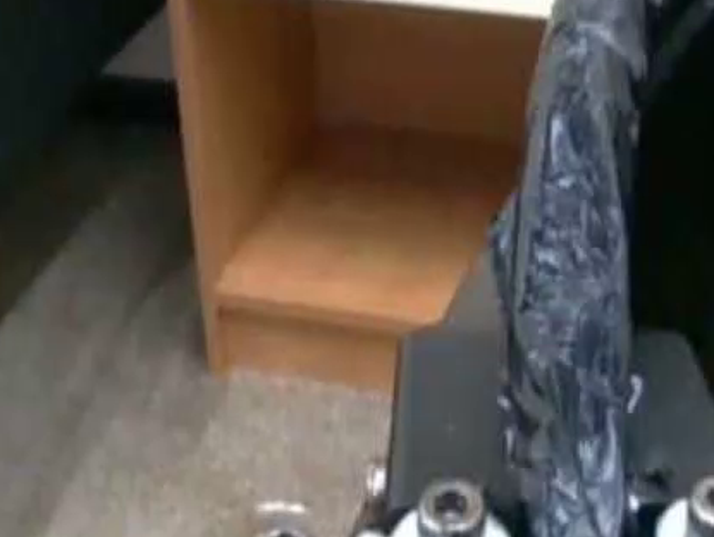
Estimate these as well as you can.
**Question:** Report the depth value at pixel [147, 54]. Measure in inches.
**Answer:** 45.5 in

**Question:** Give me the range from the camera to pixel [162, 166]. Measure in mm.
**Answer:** 1078 mm

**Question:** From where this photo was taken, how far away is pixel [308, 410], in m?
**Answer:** 0.757 m

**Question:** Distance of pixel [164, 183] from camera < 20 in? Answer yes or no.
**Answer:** no

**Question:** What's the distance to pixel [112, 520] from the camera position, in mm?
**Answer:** 680 mm

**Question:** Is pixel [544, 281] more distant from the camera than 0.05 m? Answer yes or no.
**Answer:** yes

